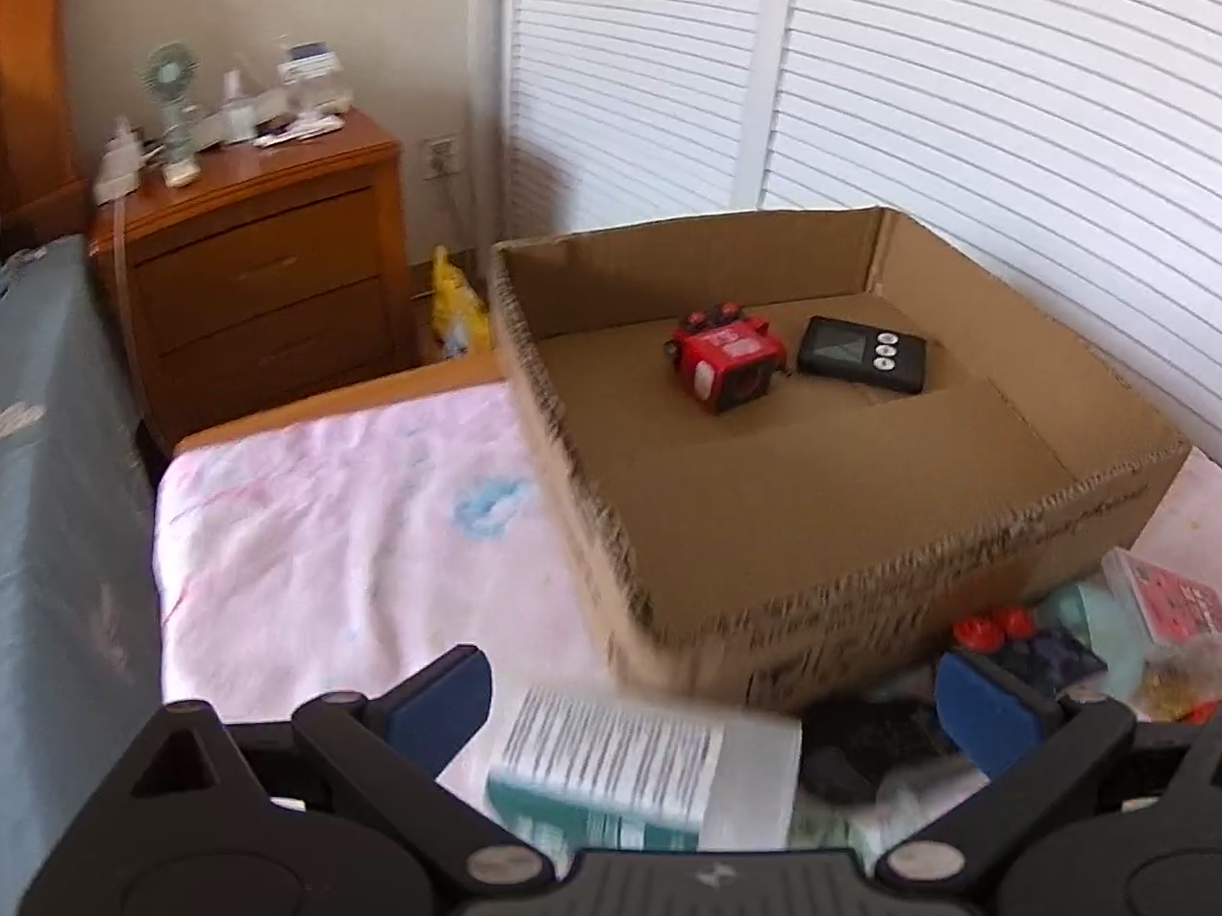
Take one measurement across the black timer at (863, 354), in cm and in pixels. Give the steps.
True span ~ 7.0 cm
Endpoints: (800, 342), (927, 368)
Apparent span = sqrt((927 - 800)**2 + (368 - 342)**2) = 130 px
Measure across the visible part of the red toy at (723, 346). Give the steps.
True span ~ 5.1 cm
Endpoints: (704, 310), (752, 400)
Apparent span = sqrt((752 - 704)**2 + (400 - 310)**2) = 102 px
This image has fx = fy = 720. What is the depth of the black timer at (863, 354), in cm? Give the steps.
Depth = focal length * true span / apparent span = 720 * 7.0 / 130 = 38.8 cm
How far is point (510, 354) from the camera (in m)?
0.29
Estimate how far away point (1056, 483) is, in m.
0.33
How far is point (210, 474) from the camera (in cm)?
28.9
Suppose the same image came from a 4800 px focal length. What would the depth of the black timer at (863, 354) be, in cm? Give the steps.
Depth = focal length * true span / apparent span = 4800 * 7.0 / 130 = 258.5 cm
